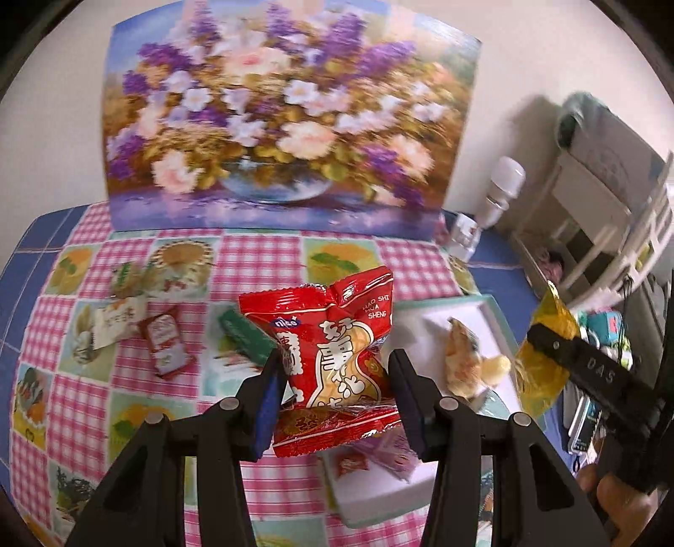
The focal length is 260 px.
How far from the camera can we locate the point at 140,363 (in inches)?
9.00

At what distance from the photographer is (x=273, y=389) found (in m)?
0.089

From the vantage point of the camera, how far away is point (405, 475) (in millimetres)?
192

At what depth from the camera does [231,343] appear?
10.66 inches

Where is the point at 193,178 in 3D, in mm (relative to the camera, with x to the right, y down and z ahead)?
(-211, -164, 316)

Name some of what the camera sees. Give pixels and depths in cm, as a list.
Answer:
- white tray [497,313]: 33.7 cm
- red snack packet [337,362]: 10.2 cm
- tabletop [261,256]: 35.5 cm

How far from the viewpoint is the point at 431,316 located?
340mm

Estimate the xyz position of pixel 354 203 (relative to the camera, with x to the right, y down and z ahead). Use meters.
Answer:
(0.029, -0.132, 0.383)

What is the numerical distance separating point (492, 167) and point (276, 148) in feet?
1.475

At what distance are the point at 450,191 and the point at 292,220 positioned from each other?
1.158ft

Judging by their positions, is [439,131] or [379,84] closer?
[379,84]

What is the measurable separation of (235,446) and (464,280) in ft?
1.386

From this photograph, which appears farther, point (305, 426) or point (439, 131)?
point (439, 131)

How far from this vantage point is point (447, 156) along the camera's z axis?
345 millimetres

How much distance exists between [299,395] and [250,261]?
0.920 ft

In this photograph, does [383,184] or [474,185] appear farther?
[474,185]

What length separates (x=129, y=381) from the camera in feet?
0.696

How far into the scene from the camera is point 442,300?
0.328 metres
